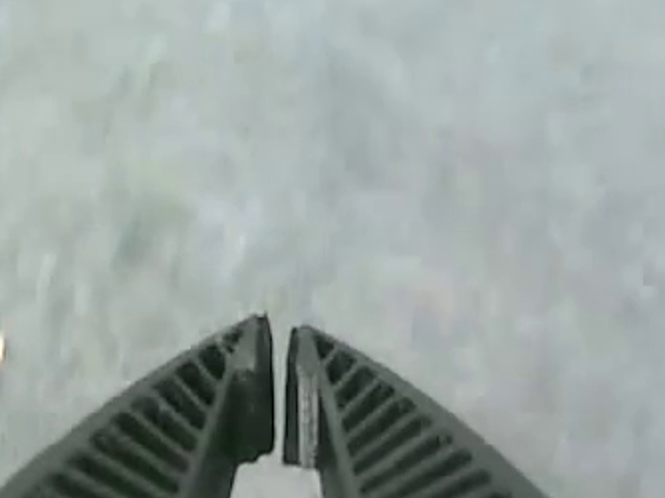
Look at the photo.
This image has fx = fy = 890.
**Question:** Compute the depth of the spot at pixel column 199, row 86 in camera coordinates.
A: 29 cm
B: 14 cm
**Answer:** A

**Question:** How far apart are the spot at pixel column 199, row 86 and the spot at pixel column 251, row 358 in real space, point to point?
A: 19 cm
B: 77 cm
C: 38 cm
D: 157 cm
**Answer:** A

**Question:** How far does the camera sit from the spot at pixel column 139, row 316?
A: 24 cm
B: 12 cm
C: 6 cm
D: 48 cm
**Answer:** A

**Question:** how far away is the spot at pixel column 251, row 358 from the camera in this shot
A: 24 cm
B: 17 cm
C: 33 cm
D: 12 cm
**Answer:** D

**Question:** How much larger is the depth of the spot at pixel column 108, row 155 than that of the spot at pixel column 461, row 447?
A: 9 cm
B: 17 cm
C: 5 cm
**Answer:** B

